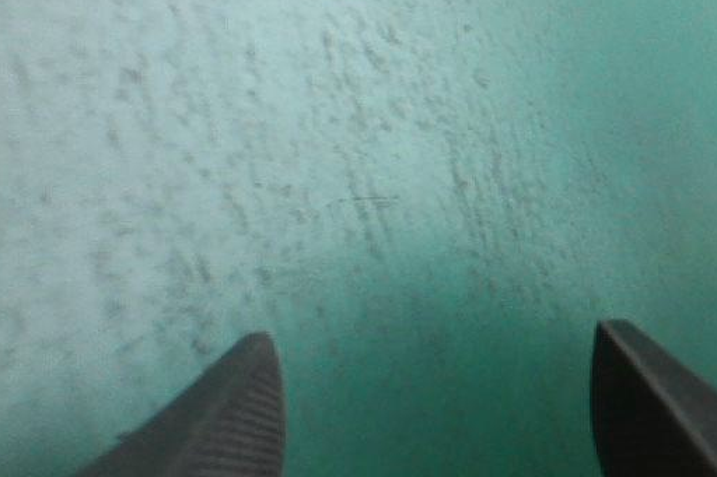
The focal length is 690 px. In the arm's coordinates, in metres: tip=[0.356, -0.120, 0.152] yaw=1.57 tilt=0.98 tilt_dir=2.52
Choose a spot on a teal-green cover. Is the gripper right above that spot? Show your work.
Teal-green cover: at (408, 105)
Where the gripper would land: (212, 417)
Gap right in the picture: about 0.070 m
Gap up in the picture: about 0.119 m
Picture right, in the arm's axes = (cos(yaw), sin(yaw)) = (cos(1.57), sin(1.57)) = (0.001, 1.000)
Picture up, in the arm's axes = (-sin(yaw), cos(yaw)) = (-1.000, 0.001)
Move = gap right * picture right + gap up * picture up = 0.070 * (0.001, 1.000) + 0.119 * (-1.000, 0.001) = (-0.119, 0.070) m
Target = tip + move = (0.356, -0.120) + (-0.119, 0.070) = (0.237, -0.050) m
Distance to move = sqrt((-0.119)^2 + 0.070^2) = 0.138 m
Lined up (within 0.02 m)? 0.138 >= 0.02, so no
